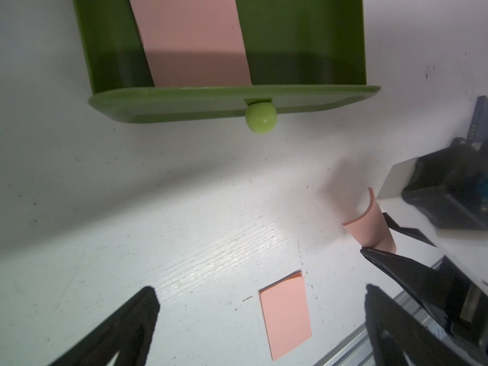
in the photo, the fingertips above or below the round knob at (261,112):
below
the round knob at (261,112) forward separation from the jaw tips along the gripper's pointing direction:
8.9 centimetres
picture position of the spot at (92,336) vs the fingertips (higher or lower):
lower
